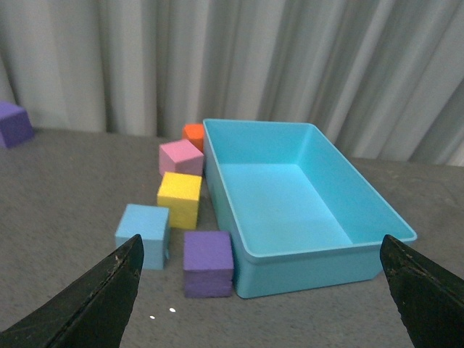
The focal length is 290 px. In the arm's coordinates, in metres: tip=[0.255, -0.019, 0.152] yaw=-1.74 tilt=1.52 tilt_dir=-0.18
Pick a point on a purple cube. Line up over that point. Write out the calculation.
Purple cube: at (208, 260)
Where the gripper would land: below the picture
Error right in the picture ≈ -0.009 m
Error up in the picture ≈ 0.158 m
Picture right, in the arm's axes = (cos(yaw), sin(yaw)) = (cos(-1.74), sin(-1.74)) = (-0.168, -0.986)
Picture up, in the arm's axes = (-sin(yaw), cos(yaw)) = (0.986, -0.168)
Move = error right × picture right + error up × picture up = -0.009 × (-0.168, -0.986) + 0.158 × (0.986, -0.168) = (0.157, -0.018) m
Goal = tip + move = (0.255, -0.019) + (0.157, -0.018) = (0.412, -0.037) m
Distance to move = √(0.157² + (-0.018)²) = 0.158 m
Lined up already (within 0.02 m)? 0.158 ≥ 0.02, so no
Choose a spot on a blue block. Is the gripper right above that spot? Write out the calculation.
Blue block: at (146, 220)
Where the gripper would land: below the picture
Error right in the picture ≈ -0.094 m
Error up in the picture ≈ 0.210 m
Picture right, in the arm's axes = (cos(yaw), sin(yaw)) = (cos(-1.74), sin(-1.74)) = (-0.168, -0.986)
Picture up, in the arm's axes = (-sin(yaw), cos(yaw)) = (0.986, -0.168)
Move = error right × picture right + error up × picture up = -0.094 × (-0.168, -0.986) + 0.210 × (0.986, -0.168) = (0.223, 0.057) m
Goal = tip + move = (0.255, -0.019) + (0.223, 0.057) = (0.478, 0.038) m
Distance to move = √(0.223² + 0.057²) = 0.230 m
Lined up (within 0.02 m)? 0.230 ≥ 0.02, so no
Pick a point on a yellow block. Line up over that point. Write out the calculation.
Yellow block: at (179, 188)
Where the gripper would land: below the picture
Error right in the picture ≈ -0.062 m
Error up in the picture ≈ 0.278 m
Picture right, in the arm's axes = (cos(yaw), sin(yaw)) = (cos(-1.74), sin(-1.74)) = (-0.168, -0.986)
Picture up, in the arm's axes = (-sin(yaw), cos(yaw)) = (0.986, -0.168)
Move = error right × picture right + error up × picture up = -0.062 × (-0.168, -0.986) + 0.278 × (0.986, -0.168) = (0.285, 0.014) m
Goal = tip + move = (0.255, -0.019) + (0.285, 0.014) = (0.540, -0.005) m
Distance to move = √(0.285² + 0.014²) = 0.285 m
Lined up already (within 0.02 m)? 0.285 ≥ 0.02, so no
